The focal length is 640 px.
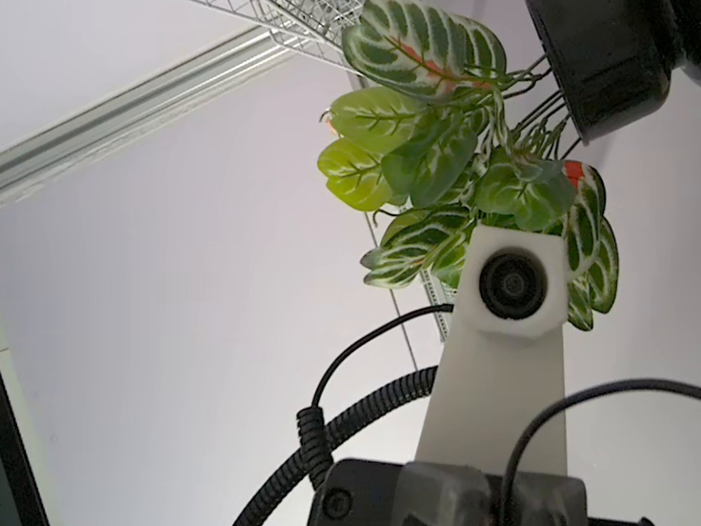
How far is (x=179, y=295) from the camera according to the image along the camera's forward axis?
873 millimetres

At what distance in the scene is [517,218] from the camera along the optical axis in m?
0.285

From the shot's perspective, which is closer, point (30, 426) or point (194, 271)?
point (194, 271)

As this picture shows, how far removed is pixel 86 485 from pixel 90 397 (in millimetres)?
104

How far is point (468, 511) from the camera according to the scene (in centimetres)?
10.8

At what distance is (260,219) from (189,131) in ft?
0.462

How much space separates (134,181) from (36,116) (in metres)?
0.123

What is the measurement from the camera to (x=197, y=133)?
2.772ft

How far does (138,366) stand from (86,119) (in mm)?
292

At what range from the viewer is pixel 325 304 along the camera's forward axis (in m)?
0.794

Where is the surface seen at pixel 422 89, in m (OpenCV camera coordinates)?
(0.038, -0.083, 0.319)

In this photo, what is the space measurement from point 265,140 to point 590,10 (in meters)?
0.548

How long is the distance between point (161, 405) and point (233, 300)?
0.520ft

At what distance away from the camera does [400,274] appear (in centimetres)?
33.3

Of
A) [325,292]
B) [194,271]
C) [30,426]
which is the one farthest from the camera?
[30,426]

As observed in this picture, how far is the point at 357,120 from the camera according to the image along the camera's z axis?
12.63 inches

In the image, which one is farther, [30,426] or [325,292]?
[30,426]

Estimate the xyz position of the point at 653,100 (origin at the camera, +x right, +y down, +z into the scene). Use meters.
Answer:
(0.167, -0.083, 0.321)

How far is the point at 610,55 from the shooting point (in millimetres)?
308

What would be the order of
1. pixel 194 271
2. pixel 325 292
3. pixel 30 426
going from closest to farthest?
pixel 325 292
pixel 194 271
pixel 30 426

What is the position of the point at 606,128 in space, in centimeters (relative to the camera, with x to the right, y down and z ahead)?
(14.4, -7.0, 33.3)

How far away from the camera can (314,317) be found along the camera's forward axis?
0.801 metres
